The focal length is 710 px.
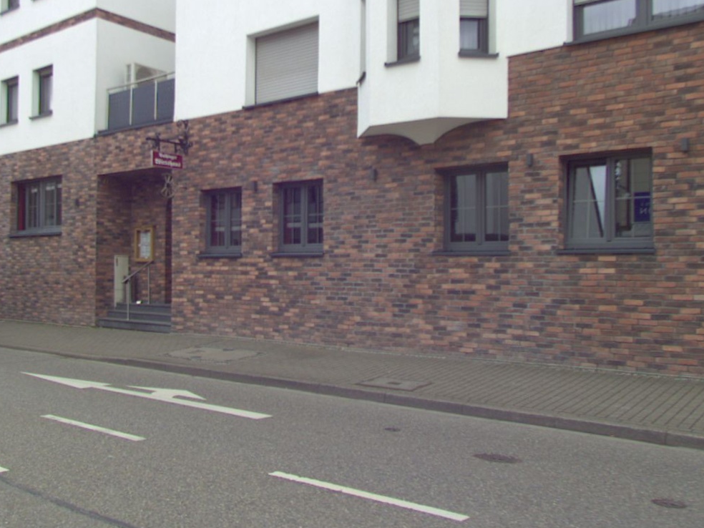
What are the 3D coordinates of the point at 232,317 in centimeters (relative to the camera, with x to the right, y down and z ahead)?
(-228, 98, 1335)

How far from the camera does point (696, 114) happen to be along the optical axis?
8.97 metres

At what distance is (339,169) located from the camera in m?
11.9

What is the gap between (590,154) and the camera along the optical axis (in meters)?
9.89

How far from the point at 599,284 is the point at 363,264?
3.66 metres

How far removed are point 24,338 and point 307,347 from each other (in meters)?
6.43

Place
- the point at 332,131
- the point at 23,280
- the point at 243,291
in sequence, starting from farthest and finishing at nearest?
the point at 23,280, the point at 243,291, the point at 332,131

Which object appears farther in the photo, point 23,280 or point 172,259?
point 23,280

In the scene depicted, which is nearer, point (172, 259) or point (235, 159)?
point (235, 159)

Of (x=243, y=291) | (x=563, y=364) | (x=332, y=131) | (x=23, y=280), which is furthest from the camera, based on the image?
(x=23, y=280)

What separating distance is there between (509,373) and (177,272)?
7374mm

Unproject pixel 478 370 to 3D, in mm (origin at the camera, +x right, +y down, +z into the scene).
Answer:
(1650, 1379, 9744)

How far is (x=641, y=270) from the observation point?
30.6 feet

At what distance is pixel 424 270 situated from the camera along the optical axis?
36.2 ft

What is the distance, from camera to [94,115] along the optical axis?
1589 cm

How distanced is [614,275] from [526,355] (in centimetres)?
158

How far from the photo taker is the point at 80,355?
12.1 m

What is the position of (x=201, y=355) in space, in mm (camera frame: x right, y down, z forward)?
(-2474, 1468, 11557)

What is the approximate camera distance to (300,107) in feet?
40.8

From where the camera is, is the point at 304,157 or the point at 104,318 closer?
the point at 304,157

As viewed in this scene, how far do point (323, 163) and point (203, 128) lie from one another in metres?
3.07

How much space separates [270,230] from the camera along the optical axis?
12819 mm

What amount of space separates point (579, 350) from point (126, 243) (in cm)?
1086
